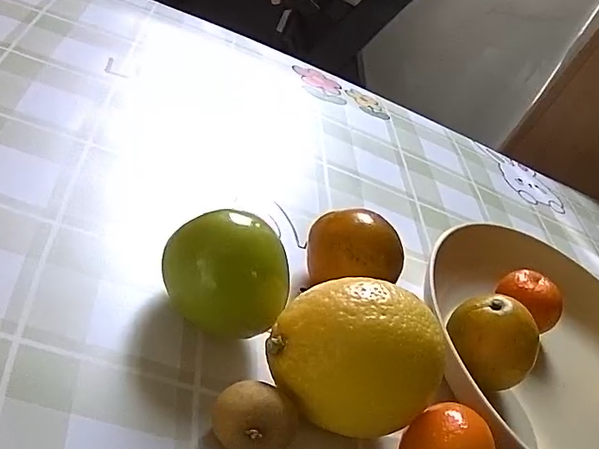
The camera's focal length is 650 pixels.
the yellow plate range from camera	305 mm
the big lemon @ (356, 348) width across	57 mm
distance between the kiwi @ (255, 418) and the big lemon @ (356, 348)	39 mm
